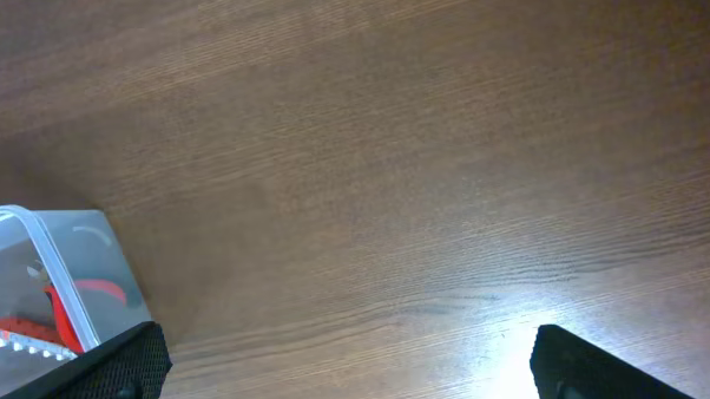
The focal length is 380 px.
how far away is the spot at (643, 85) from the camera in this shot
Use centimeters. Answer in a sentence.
The estimated depth of the spot at (643, 85) from the camera is 35.5 cm.

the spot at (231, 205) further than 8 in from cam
Yep

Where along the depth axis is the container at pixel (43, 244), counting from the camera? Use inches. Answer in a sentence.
The depth of the container at pixel (43, 244) is 10.4 in.

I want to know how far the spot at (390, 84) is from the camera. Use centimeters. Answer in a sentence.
Measured from the camera, the spot at (390, 84) is 35.4 cm away.

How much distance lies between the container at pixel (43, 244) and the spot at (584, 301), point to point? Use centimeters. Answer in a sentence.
The direct distance between the container at pixel (43, 244) and the spot at (584, 301) works out to 45.8 cm.

